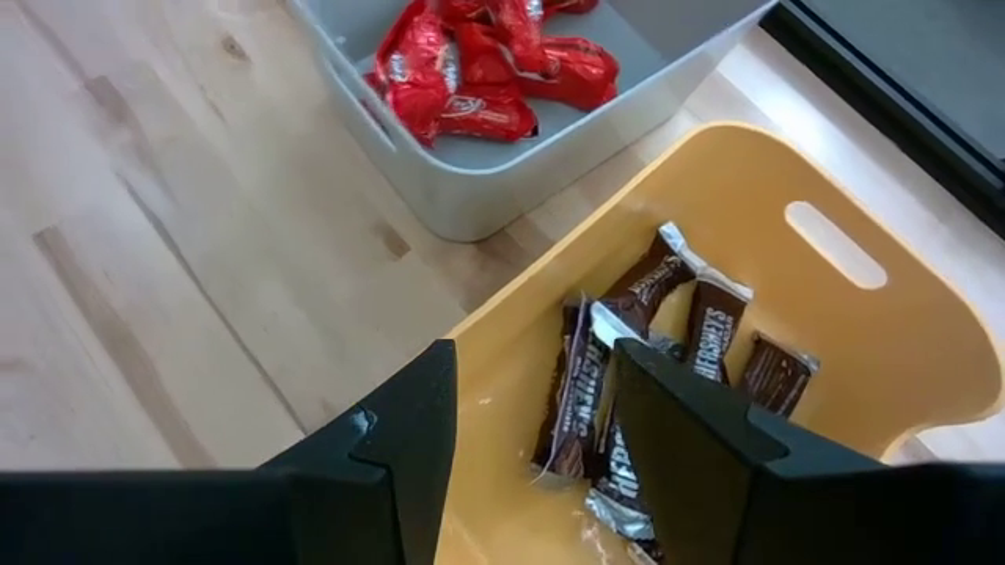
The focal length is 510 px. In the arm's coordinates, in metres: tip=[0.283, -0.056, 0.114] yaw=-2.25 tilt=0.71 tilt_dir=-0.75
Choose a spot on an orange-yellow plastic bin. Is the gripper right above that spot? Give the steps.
Orange-yellow plastic bin: at (908, 379)
Where the gripper would land: (505, 417)
Error right in the image ≈ 0.154 m
Error up in the image ≈ 0.011 m
Image right, in the arm's axes = (cos(yaw), sin(yaw)) = (cos(-2.25), sin(-2.25)) = (-0.628, -0.778)
Image up, in the arm's axes = (-sin(yaw), cos(yaw)) = (0.778, -0.628)
Move = error right · image right + error up · image up = 0.154 · (-0.628, -0.778) + 0.011 · (0.778, -0.628) = (-0.088, -0.127) m
New position = tip + move = (0.283, -0.056) + (-0.088, -0.127) = (0.195, -0.183) m
Distance to move = √((-0.088)² + (-0.127)²) = 0.155 m
Lined up (within 0.02 m)? 0.155 ≥ 0.02, so no
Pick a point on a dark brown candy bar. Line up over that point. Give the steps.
Dark brown candy bar: at (779, 371)
Where the gripper would land: (505, 417)
Error right in the image ≈ 0.127 m
Error up in the image ≈ 0.021 m
Image right, in the arm's axes = (cos(yaw), sin(yaw)) = (cos(-2.25), sin(-2.25)) = (-0.628, -0.778)
Image up, in the arm's axes = (-sin(yaw), cos(yaw)) = (0.778, -0.628)
Move = error right · image right + error up · image up = 0.127 · (-0.628, -0.778) + 0.021 · (0.778, -0.628) = (-0.063, -0.112) m
New position = tip + move = (0.283, -0.056) + (-0.063, -0.112) = (0.220, -0.168) m
Distance to move = √((-0.063)² + (-0.112)²) = 0.129 m
Lined up to begin with (within 0.02 m)? 0.129 ≥ 0.02, so no
